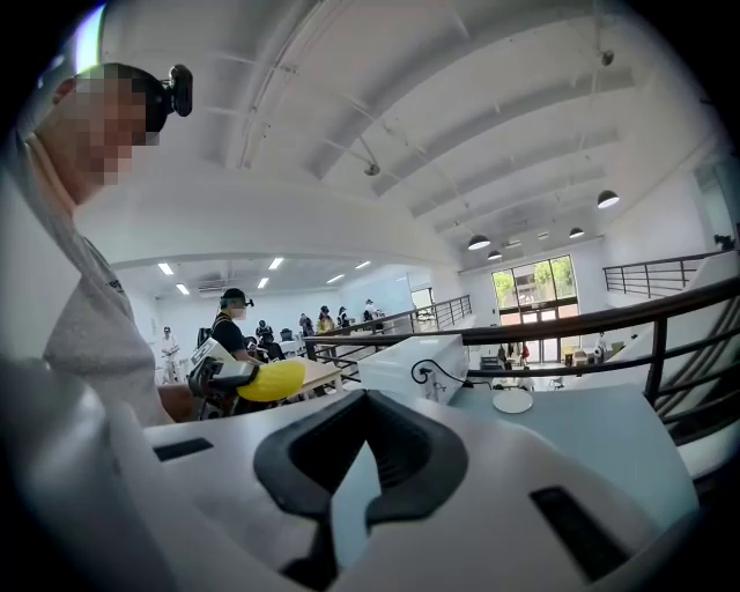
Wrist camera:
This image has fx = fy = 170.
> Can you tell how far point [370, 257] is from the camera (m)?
3.23
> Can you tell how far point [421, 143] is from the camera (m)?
2.37
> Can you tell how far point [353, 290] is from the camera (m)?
6.17
